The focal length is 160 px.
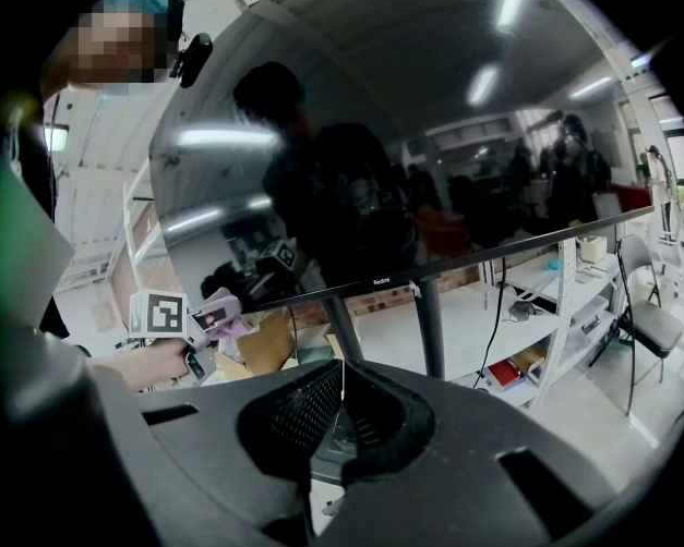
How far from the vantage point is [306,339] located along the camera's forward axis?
0.968m

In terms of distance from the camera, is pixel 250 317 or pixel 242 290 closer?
pixel 242 290

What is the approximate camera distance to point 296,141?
172 mm

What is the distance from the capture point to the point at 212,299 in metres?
0.275

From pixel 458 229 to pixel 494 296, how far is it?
889 millimetres

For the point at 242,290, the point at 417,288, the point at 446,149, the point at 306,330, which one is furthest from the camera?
the point at 306,330

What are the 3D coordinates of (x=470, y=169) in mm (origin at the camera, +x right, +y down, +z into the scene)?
(134, -110, 129)

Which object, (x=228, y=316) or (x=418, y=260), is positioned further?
(x=228, y=316)

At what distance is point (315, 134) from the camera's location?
0.163 meters

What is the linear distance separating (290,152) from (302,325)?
1.199 metres

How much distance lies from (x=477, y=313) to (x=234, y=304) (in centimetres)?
94.0

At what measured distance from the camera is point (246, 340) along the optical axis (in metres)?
0.593

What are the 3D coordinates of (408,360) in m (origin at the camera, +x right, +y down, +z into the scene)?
(0.267, 0.347, 0.585)

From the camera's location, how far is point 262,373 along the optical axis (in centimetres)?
60.9

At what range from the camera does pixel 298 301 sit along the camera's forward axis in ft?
0.865

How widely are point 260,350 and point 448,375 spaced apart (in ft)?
2.495

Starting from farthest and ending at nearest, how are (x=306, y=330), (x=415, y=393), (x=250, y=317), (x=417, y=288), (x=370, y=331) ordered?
(x=306, y=330), (x=370, y=331), (x=250, y=317), (x=417, y=288), (x=415, y=393)

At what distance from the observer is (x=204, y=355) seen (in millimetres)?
208

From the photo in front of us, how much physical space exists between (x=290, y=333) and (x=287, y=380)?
900 millimetres

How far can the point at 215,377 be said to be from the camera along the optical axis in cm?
69.6

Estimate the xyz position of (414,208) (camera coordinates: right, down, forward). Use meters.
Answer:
(0.078, -0.071, 0.164)

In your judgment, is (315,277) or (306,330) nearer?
(315,277)

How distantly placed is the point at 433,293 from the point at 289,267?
28.1 centimetres
